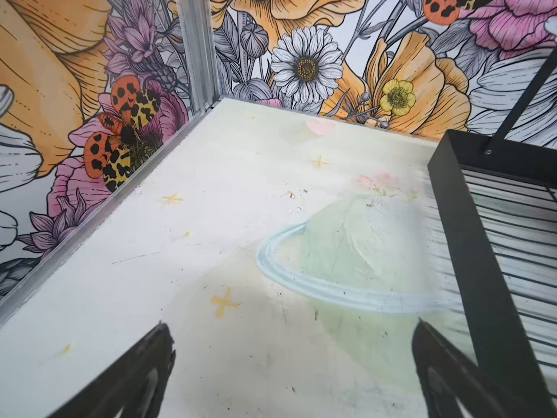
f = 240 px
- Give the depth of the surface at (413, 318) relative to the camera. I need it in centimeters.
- Roughly 21 cm.
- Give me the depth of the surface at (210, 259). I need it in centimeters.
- Around 24 cm.
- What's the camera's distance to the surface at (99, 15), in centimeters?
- Depth: 27 cm.
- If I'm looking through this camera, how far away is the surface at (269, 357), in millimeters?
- Approximately 191 mm.
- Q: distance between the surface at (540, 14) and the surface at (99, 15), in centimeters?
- About 54 cm, straight-line.
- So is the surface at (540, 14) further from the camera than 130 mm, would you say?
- Yes.
